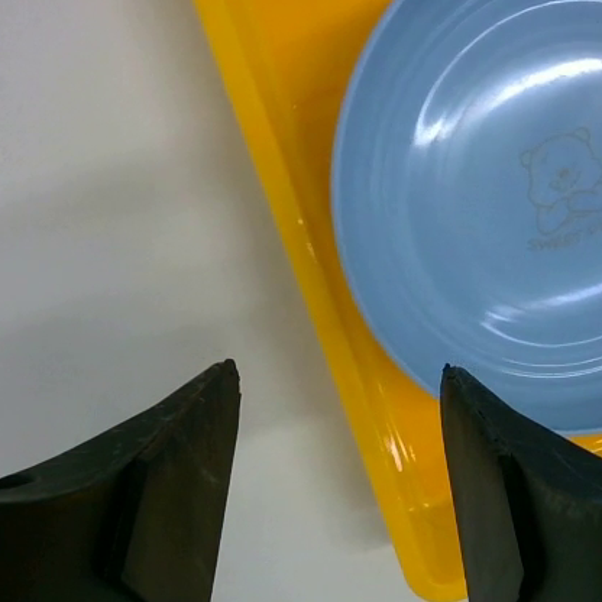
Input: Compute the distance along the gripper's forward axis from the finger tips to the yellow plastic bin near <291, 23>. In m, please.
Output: Approximately 0.192 m.
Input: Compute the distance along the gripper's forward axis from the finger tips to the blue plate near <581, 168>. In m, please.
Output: Approximately 0.112 m.
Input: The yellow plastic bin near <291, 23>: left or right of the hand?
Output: The answer is left.
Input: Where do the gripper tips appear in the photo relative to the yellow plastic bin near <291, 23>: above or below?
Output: In the photo, the gripper tips are below the yellow plastic bin near <291, 23>.
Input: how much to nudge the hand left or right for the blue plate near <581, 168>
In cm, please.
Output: It comes to 9.6 cm right.
